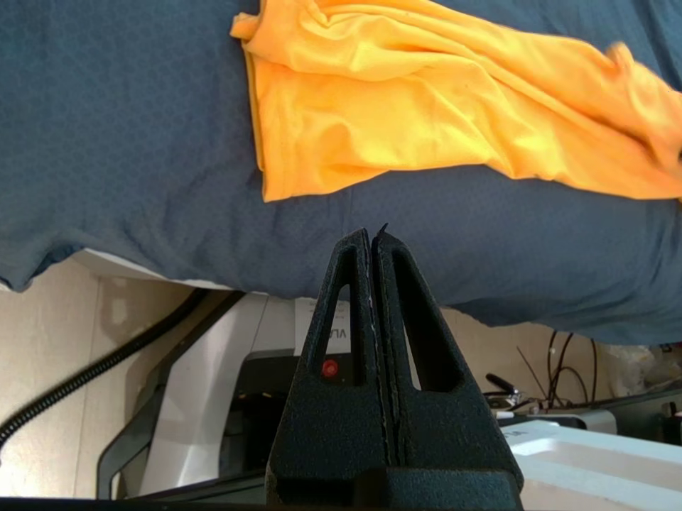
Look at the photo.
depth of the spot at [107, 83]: 0.268 m
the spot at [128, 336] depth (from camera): 0.770 m
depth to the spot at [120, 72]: 0.270 m
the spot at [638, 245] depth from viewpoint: 0.538 m
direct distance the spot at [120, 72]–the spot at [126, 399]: 0.648 m
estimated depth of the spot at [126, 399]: 0.762 m
